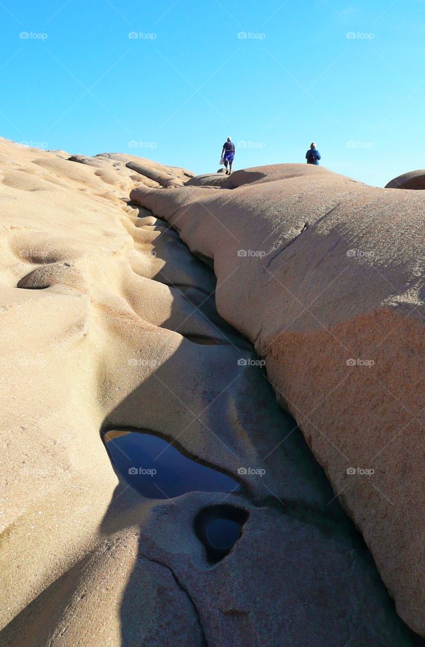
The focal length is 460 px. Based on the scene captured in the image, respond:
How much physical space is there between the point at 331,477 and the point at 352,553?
40 cm

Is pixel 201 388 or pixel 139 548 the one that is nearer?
pixel 139 548

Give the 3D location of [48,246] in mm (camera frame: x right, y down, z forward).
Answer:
(-1486, -692, 4119)

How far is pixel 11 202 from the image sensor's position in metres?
4.70

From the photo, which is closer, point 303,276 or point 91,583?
point 91,583

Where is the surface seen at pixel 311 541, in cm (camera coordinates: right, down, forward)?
(46, 100, 208)

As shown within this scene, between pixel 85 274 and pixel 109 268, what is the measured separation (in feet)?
1.99

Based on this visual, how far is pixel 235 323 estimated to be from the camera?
398 cm

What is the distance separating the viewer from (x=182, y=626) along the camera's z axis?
163 centimetres

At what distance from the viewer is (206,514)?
7.37ft

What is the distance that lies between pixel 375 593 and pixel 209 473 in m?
1.05

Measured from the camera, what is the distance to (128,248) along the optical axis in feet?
17.8

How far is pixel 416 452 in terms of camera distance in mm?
1873

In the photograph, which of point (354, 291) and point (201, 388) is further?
point (201, 388)

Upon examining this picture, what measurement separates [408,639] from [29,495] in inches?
65.7

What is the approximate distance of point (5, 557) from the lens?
1882 millimetres

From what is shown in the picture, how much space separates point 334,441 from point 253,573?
81 centimetres

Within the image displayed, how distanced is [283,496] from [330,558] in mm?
425

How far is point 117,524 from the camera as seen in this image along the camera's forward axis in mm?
2078

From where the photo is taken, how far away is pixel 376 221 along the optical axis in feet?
9.61

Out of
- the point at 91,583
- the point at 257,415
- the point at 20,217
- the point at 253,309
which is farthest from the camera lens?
the point at 20,217

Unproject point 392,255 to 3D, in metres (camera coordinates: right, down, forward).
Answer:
(0.97, -0.37, 2.47)

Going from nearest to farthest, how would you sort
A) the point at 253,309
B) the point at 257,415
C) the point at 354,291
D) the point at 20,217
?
1. the point at 354,291
2. the point at 257,415
3. the point at 253,309
4. the point at 20,217
